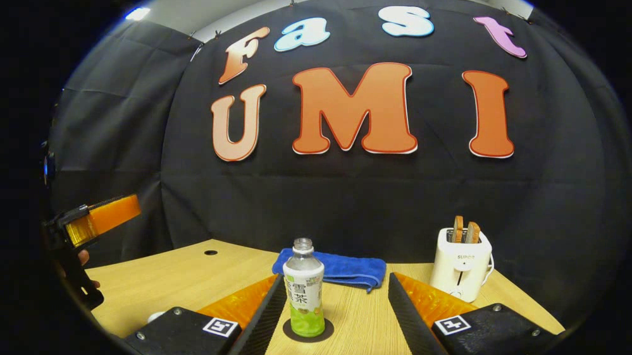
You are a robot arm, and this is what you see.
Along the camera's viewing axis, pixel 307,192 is 23.1 inches out.
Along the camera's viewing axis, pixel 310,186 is 23.0 inches out.
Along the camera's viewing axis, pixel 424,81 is 17.7 inches out.
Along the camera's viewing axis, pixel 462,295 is 9.9 inches out.
